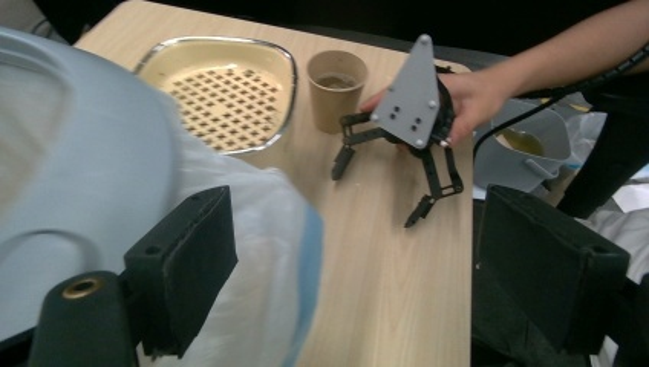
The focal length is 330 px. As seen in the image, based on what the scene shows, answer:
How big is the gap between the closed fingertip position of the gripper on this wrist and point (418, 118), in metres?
0.19

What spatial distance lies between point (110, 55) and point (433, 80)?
18.62 inches

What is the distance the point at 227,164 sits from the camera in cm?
12.5

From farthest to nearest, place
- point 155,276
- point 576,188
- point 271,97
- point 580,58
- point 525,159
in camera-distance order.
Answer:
point 525,159
point 576,188
point 580,58
point 271,97
point 155,276

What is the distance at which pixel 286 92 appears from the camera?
0.32 m

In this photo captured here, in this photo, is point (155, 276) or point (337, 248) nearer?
point (155, 276)

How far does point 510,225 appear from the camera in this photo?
0.08 meters

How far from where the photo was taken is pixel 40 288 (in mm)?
77

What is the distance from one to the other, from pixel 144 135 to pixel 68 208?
30 mm

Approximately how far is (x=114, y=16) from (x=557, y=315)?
2.251 ft

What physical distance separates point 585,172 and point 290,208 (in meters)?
0.57

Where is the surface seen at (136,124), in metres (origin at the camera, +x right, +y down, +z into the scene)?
(-0.060, -0.019, 0.106)

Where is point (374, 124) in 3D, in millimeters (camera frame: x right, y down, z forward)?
(64, -77, 432)

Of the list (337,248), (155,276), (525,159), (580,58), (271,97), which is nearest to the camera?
(155,276)

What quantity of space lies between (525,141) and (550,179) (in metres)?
0.14

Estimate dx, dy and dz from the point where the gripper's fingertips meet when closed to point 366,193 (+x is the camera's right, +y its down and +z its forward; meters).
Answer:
(0.039, 0.004, 0.274)

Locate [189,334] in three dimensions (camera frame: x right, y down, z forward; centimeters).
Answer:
(-2.9, 3.2, 7.0)

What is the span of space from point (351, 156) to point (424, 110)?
0.393ft

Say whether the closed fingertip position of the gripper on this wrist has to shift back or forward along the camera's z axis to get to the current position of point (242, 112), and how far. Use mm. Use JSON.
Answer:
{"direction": "forward", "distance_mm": 193}

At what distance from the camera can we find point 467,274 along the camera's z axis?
1.126 feet

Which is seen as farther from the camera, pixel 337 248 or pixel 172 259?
pixel 337 248

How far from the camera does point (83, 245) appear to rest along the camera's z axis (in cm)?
8.3

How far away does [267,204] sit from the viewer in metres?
0.13

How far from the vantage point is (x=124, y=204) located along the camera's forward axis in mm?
91

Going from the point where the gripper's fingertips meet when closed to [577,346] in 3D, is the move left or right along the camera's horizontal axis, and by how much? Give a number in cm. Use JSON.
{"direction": "right", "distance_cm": 4.2}

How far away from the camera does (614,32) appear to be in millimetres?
377
